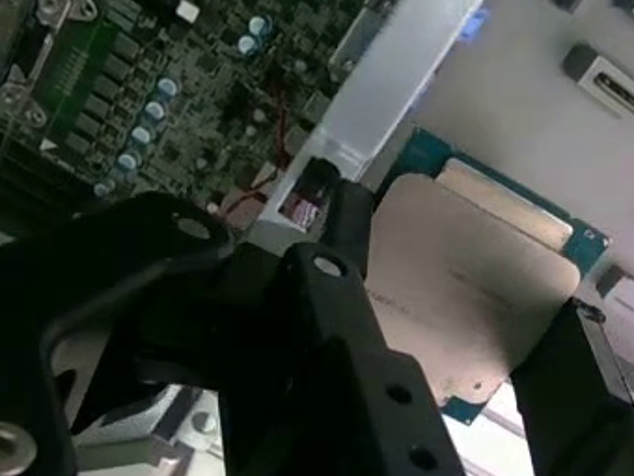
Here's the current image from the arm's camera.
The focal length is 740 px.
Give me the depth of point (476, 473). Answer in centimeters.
43.7
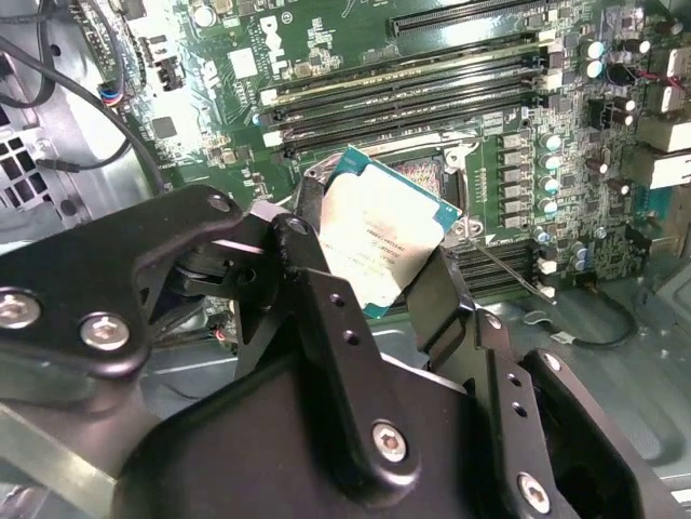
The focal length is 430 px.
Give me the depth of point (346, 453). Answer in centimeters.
6.0
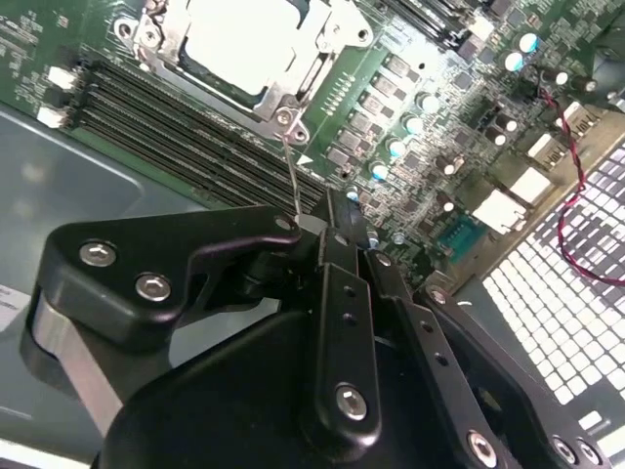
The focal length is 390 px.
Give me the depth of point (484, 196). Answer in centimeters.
19.4
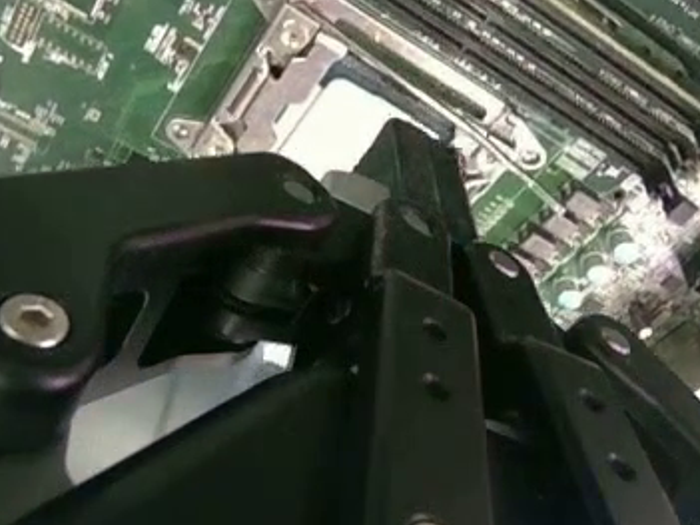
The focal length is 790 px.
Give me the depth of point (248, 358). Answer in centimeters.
11.2
